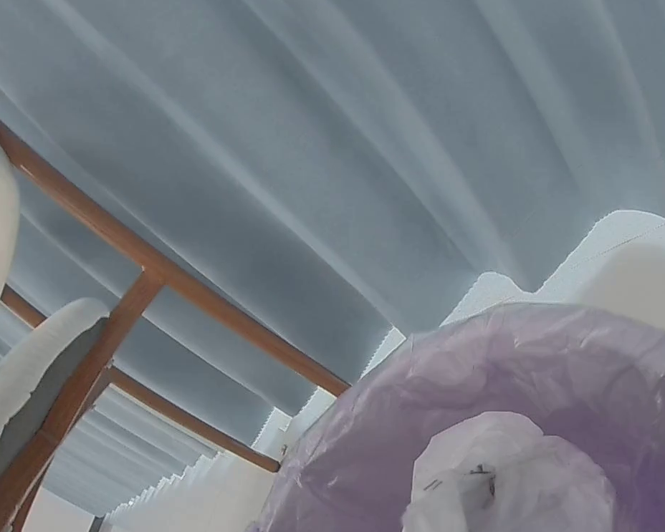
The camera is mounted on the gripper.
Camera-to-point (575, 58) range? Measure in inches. 12.8 inches.
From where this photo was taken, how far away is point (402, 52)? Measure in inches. 14.0 inches.
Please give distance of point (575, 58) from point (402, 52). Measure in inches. 7.0 inches.
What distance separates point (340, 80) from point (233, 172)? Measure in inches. 6.6 inches.
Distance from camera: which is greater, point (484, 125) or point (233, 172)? Point (233, 172).
